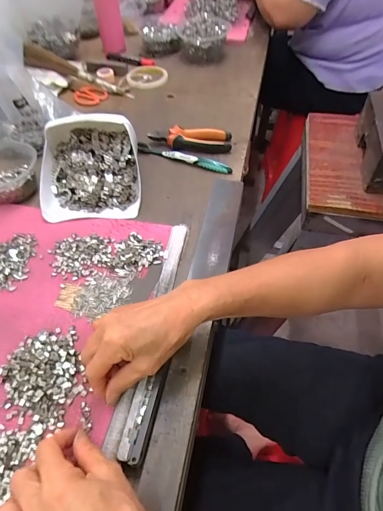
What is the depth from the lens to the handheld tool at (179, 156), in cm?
58.9
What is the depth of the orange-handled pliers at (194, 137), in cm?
61.7
